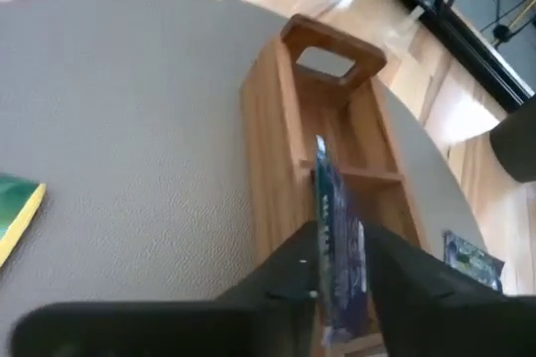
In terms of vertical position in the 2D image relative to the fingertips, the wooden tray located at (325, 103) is further up.
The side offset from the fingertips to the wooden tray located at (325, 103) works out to 0.4 centimeters to the left.
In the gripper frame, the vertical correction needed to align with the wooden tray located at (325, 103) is 2.7 centimeters up.
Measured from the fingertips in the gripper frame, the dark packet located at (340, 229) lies 0.2 centimeters to the left, 0.1 centimeters up and 0.2 centimeters forward.
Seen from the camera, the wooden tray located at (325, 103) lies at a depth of 22.6 centimeters.
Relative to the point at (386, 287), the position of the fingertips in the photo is higher.
